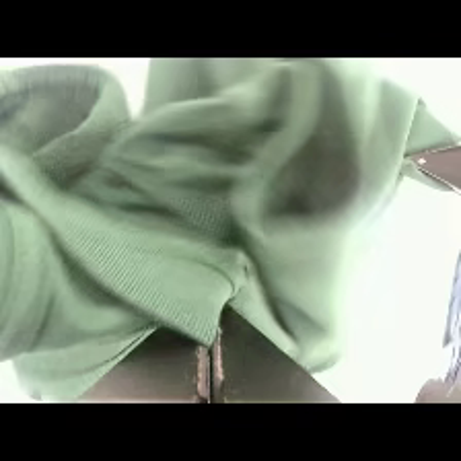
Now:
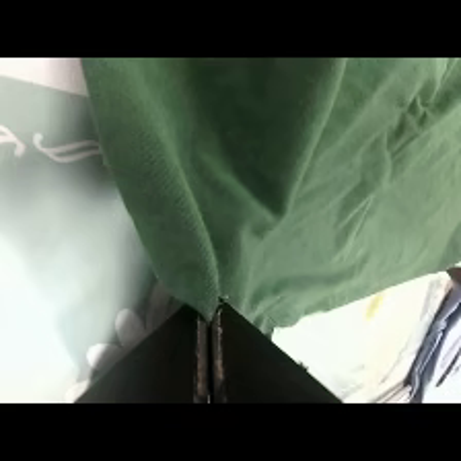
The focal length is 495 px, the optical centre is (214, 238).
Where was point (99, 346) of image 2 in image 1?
out of view
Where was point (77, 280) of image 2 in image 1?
out of view
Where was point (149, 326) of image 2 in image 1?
out of view
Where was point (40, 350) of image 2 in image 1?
out of view
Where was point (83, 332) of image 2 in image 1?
out of view
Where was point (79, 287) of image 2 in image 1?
out of view
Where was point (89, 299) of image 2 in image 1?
out of view
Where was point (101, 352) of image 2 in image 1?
out of view
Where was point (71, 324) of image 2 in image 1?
out of view
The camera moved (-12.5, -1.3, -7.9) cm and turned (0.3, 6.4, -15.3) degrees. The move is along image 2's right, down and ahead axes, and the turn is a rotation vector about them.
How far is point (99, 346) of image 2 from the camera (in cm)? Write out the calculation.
Same point in image 1: out of view, so can't triangulate
Depth ≈ 22.8 cm
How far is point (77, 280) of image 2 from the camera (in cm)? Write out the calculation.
Same point in image 1: out of view, so can't triangulate
Depth ≈ 20.3 cm
